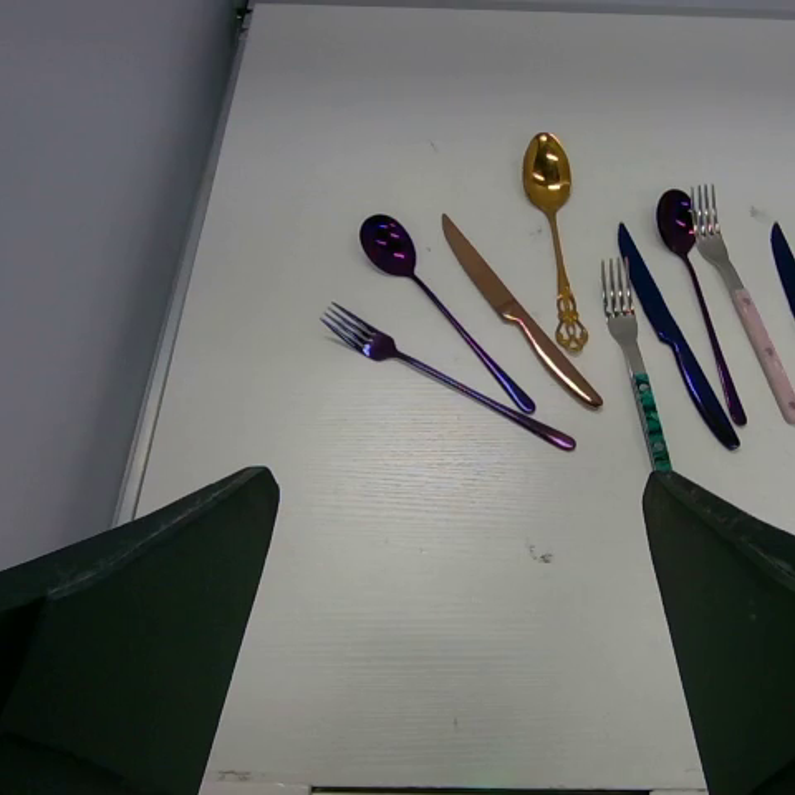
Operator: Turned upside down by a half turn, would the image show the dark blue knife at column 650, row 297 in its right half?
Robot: No
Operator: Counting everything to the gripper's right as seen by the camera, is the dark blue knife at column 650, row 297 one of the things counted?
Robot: Yes
